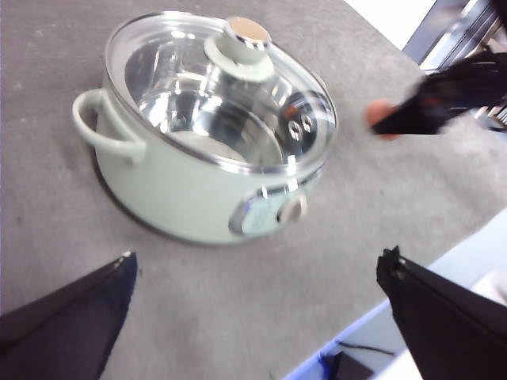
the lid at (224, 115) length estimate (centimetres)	23.9
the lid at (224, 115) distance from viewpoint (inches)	17.6
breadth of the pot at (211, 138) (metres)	0.216
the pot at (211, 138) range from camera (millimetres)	472
